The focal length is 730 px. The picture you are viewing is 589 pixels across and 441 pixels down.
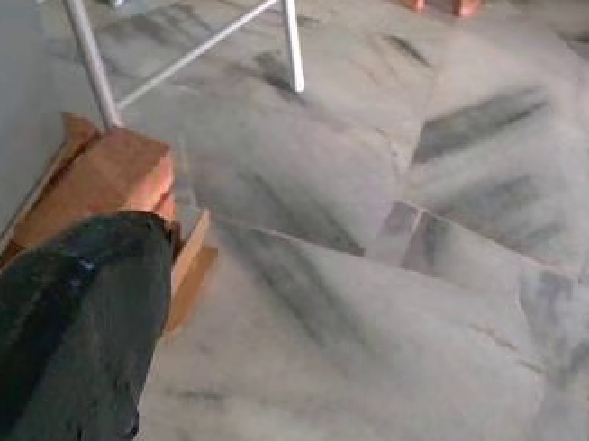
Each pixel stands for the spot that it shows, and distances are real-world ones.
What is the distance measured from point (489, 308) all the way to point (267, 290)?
1.039ft

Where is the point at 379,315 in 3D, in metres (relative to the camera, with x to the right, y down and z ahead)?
(0.118, 0.131, 1.006)

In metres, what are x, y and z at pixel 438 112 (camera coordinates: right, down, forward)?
(0.266, -0.200, 1.325)

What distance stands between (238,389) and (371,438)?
174 millimetres

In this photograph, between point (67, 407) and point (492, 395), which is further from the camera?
point (492, 395)

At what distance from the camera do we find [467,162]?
1237 millimetres

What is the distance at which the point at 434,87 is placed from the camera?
1374 millimetres

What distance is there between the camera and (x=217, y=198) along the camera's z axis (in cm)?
112.4

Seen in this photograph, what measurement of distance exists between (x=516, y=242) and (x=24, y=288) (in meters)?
1.12

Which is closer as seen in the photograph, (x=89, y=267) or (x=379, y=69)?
(x=89, y=267)

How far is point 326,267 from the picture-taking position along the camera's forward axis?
1.05 m

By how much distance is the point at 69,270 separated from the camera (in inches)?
2.97

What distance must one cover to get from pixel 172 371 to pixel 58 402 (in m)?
0.89

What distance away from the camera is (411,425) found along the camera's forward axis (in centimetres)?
90.9

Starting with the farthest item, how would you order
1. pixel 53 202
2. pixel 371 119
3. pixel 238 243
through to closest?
pixel 371 119, pixel 238 243, pixel 53 202

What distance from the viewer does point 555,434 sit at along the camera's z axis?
3.006 ft

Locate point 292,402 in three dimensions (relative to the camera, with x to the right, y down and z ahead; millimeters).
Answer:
(-1, 224, 916)

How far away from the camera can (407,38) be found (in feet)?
4.85

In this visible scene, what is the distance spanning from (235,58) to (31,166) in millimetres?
658

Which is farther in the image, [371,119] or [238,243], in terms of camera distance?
[371,119]

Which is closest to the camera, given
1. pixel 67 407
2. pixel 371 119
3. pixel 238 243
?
pixel 67 407

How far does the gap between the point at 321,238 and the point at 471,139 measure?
37.7cm

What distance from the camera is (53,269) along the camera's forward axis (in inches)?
2.99
